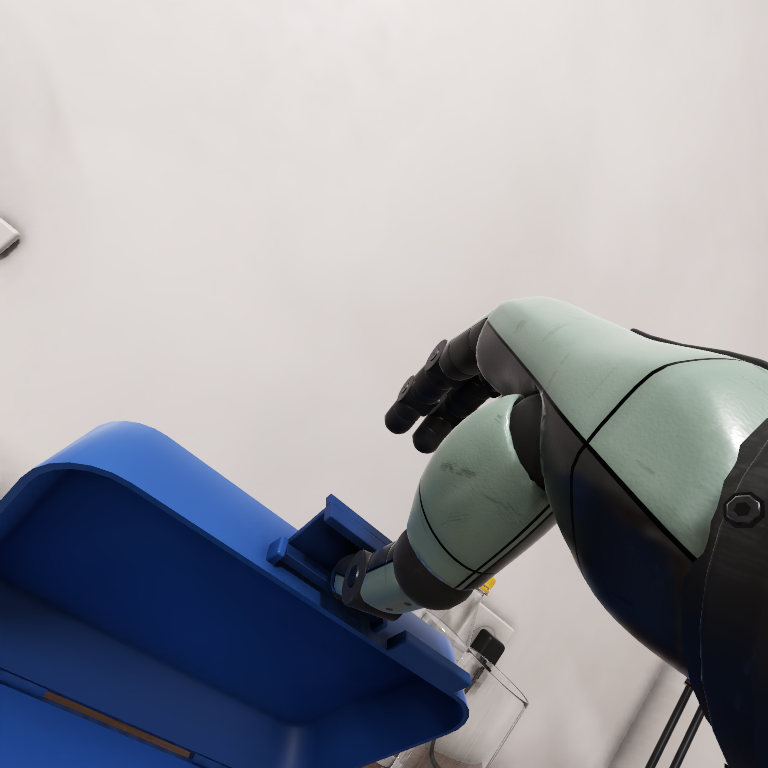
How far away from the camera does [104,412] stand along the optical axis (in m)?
0.394

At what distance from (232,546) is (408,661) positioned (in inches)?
3.51

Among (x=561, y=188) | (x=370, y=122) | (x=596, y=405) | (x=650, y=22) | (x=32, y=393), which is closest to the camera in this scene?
(x=596, y=405)

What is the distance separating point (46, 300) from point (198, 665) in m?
0.328

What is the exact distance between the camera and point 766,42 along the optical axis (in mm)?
738

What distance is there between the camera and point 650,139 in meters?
0.645

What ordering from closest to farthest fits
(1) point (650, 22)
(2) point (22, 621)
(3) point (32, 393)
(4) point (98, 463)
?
(4) point (98, 463)
(2) point (22, 621)
(3) point (32, 393)
(1) point (650, 22)

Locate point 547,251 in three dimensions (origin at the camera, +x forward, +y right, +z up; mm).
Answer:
(583, 223, 181)

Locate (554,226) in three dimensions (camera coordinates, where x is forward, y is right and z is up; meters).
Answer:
(0.585, 0.233, 0.216)

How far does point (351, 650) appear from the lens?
0.715 feet

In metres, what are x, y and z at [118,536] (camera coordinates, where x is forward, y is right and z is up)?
(0.181, -0.113, -0.065)

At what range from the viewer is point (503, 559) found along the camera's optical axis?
9.4 cm

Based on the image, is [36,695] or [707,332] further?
[707,332]

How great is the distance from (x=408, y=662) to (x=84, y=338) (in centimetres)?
38.2

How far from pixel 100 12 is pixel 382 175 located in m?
0.283

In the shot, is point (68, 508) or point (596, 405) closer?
point (596, 405)

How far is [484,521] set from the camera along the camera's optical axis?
0.089 m

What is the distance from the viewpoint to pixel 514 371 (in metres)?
0.102

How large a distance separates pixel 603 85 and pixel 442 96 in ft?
0.887

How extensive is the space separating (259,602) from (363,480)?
0.302 metres

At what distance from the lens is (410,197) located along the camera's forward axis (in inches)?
19.61

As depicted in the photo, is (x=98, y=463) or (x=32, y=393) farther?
(x=32, y=393)

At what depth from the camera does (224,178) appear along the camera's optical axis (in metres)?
0.419
